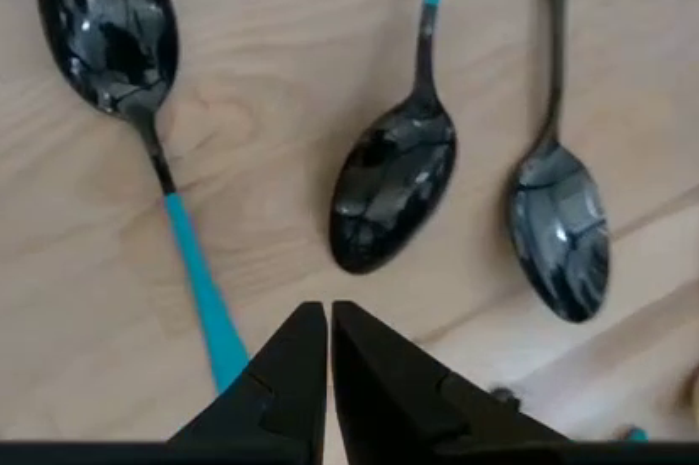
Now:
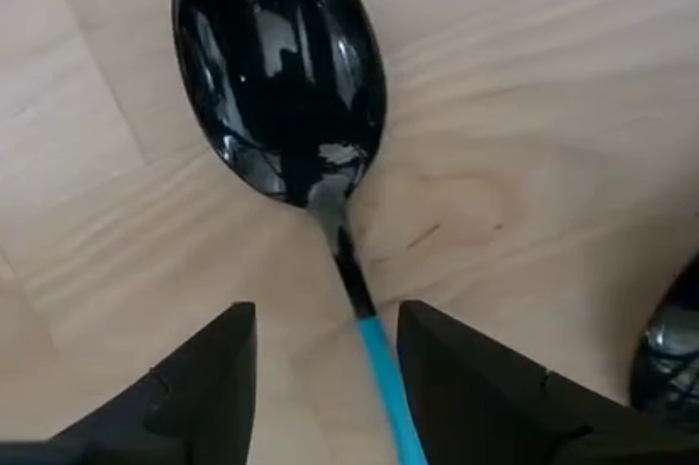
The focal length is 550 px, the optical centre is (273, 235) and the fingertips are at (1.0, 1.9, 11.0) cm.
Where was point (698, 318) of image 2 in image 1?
[358, 193]
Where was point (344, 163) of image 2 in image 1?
[157, 82]
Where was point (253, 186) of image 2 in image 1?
[89, 103]
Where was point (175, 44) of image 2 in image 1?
out of view
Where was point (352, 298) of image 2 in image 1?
[162, 185]
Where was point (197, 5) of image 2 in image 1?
out of view
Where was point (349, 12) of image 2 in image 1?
out of view
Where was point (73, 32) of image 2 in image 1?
out of view
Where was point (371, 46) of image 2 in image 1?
[170, 10]
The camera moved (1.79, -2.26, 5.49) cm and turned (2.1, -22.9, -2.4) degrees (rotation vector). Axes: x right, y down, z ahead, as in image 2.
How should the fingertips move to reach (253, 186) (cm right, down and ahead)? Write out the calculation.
Same point in image 1: (89, 103)
Lens distortion: small
With the camera's turn undone = (89, 103) rotated by (-2.1, 22.9, 2.4) degrees = (321, 127)
Parallax in x = 321 - 253 = 68 px
Pixels from centre = 321 - 273 = 48 px
Depth = (focal length * move right - pixels from centre * move ahead) / parallax = (550 * 1.79 - 48 * 5.49) / 68 = (984.5 - 263.52) / 68 = 720.98 / 68 = 10.6 cm
Right of the camera = (x - centre x) * depth / focal length = (253 - 273) * 10.6 / 550 = -0.4 cm
Down from the camera = (y - centre y) * depth / focal length = (186 - 235) * 10.6 / 550 = -0.9 cm
Offset = (right, down, depth) - fingertips = (-0.4, -0.9, 10.6) - (1.0, 1.9, 11.0) = (-1.4, -2.8, -0.4) cm
Between the fingers? no
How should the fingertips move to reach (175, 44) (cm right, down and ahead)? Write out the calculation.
Same point in image 1: out of view, so can't triangulate
Depth: about 10.0 cm
Right of the camera = (x - centre x) * depth / focal length = (175 - 273) * 10.0 / 550 = -1.8 cm
Down from the camera = (y - centre y) * depth / focal length = (44 - 235) * 10.0 / 550 = -3.5 cm
Offset = (right, down, depth) - fingertips = (-1.8, -3.5, 10.0) - (1.0, 1.9, 11.0) = (-2.8, -5.4, -1.0) cm
Between the fingers? no
